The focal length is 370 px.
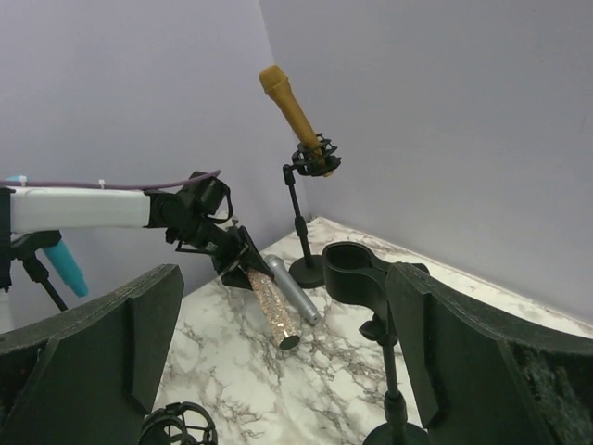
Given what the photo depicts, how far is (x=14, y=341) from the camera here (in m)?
0.07

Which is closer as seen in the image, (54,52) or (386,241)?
(54,52)

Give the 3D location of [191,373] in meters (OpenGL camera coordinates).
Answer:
(-0.199, -0.275, -0.670)

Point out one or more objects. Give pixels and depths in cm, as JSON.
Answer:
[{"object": "silver microphone", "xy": [294, 289], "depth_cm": 76.3}]

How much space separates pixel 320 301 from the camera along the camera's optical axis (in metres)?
0.76

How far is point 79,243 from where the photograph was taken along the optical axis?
2.410ft

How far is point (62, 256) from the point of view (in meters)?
0.62

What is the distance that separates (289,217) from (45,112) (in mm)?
629

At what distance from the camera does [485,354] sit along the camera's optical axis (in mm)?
73

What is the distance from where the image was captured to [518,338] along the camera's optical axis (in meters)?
0.07

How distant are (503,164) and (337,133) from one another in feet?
1.27

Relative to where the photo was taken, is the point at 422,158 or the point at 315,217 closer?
the point at 422,158

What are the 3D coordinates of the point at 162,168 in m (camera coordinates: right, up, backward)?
(-0.302, 0.124, -0.803)

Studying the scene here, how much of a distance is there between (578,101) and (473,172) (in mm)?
192

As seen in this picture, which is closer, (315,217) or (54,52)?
(54,52)

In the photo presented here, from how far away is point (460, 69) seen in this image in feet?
1.88

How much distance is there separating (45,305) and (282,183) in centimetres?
61.7

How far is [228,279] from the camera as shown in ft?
2.25
